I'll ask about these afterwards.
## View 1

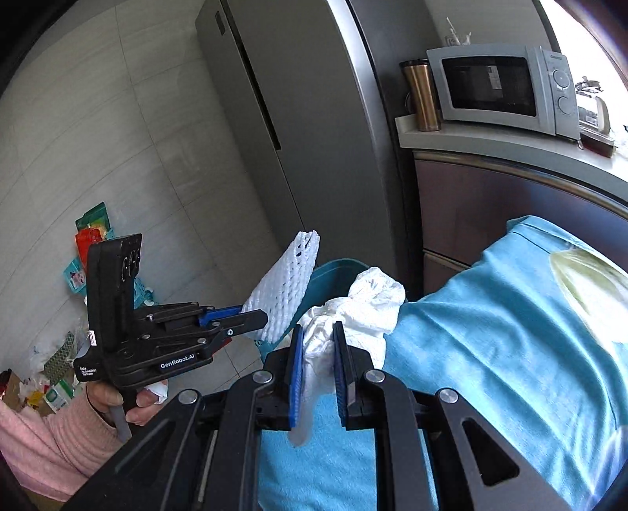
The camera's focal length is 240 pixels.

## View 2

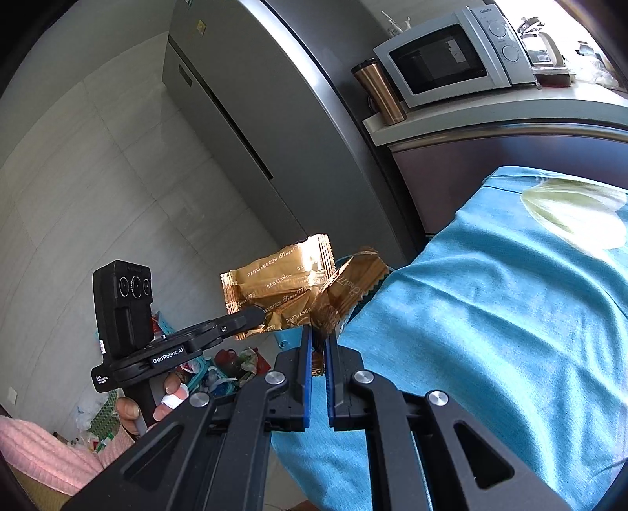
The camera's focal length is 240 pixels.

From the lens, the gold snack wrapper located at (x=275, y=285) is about 19 cm away.
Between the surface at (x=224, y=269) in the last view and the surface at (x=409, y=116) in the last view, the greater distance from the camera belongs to the surface at (x=224, y=269) in the last view.
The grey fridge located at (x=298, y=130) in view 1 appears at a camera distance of 71 cm.
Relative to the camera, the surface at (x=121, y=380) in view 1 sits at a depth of 11 cm.
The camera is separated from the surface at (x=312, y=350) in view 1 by 11 cm.
